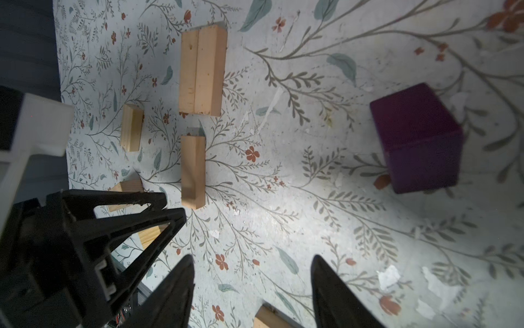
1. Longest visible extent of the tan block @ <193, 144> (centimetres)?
About 7.5 centimetres.
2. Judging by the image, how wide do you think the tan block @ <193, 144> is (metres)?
About 0.026 metres.
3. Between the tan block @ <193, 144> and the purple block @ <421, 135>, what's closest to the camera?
The purple block.
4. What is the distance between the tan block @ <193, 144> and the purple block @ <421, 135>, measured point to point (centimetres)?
About 17.8 centimetres.
